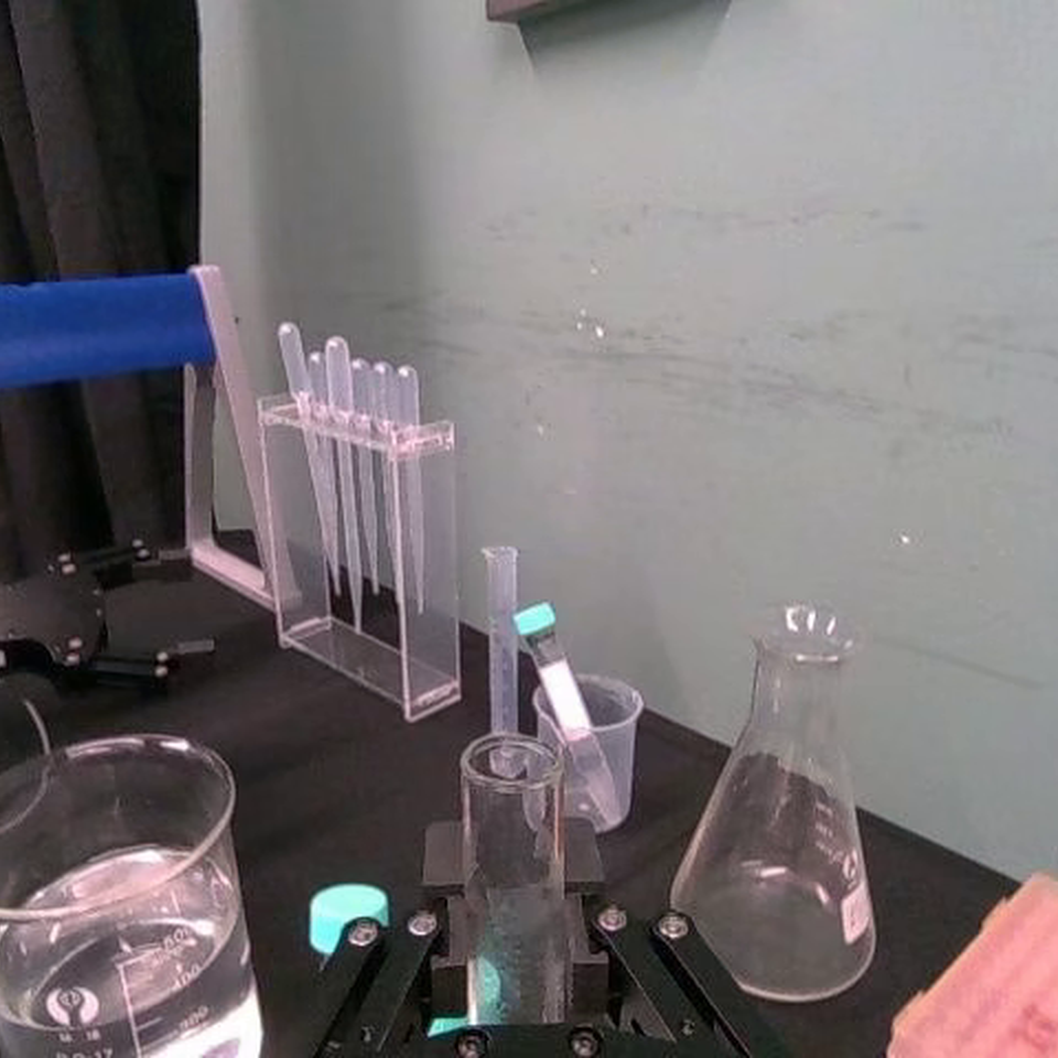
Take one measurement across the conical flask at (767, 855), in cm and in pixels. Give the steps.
Physical size: about 13.2 cm
Endpoints: (755, 673), (778, 999)
Apparent size = sqrt((778 - 755)^2 + (999 - 673)^2) = 327 px
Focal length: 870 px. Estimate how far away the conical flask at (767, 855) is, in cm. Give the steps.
Distance from the camera = focal length * physical size / apparent size = 870 * 13.2 / 327 = 35.1 cm
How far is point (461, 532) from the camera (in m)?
1.076
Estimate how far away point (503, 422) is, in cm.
97.0
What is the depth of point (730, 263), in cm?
70.8
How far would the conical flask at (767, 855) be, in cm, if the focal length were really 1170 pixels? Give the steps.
Distance from the camera = focal length * physical size / apparent size = 1170 * 13.2 / 327 = 47.2 cm
